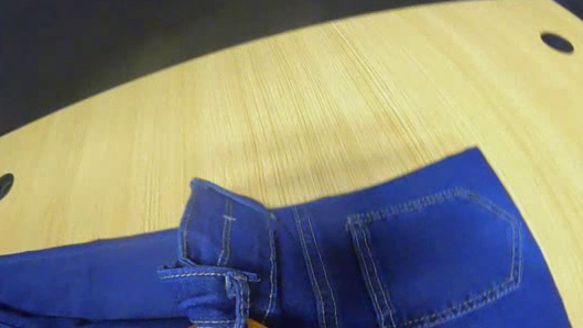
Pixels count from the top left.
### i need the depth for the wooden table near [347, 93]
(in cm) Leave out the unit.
36.6

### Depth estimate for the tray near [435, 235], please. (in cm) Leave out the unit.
tray not visible

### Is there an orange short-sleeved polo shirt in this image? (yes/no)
no

